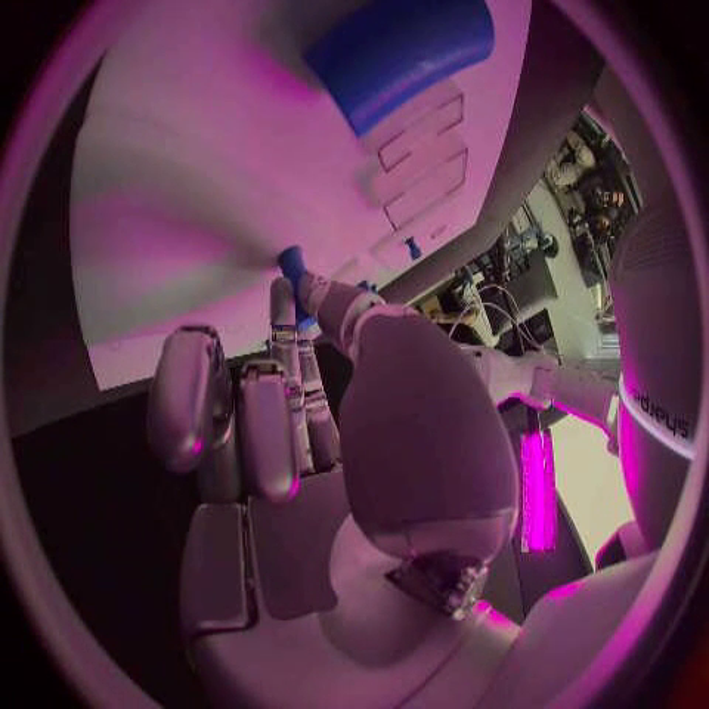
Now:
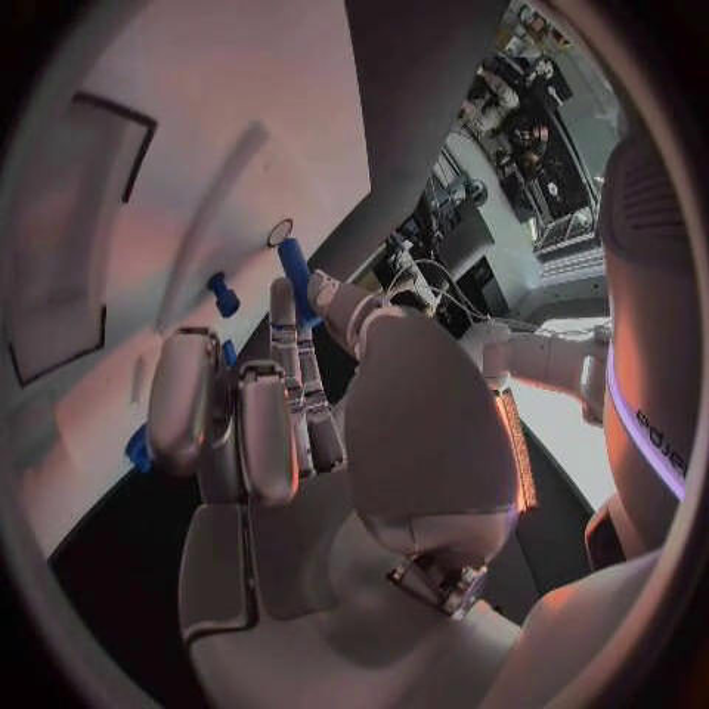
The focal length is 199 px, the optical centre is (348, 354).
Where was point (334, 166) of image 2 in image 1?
[468, 207]
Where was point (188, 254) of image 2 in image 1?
[415, 219]
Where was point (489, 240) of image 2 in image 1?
[553, 294]
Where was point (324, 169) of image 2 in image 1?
[464, 207]
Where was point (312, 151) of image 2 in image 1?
[465, 198]
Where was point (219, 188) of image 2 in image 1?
[439, 200]
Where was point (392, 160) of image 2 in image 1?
[490, 209]
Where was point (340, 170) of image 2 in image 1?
[469, 209]
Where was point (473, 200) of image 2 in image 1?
[543, 252]
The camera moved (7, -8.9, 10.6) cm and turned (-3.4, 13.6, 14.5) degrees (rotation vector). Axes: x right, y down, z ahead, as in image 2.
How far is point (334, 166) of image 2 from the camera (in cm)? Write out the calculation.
In image 1: (468, 207)
Lens distortion: too large to triangulate
Estimated depth ≈ 11.4 cm
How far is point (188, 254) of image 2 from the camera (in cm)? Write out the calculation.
In image 1: (415, 219)
Lens distortion: too large to triangulate
Estimated depth ≈ 7.2 cm
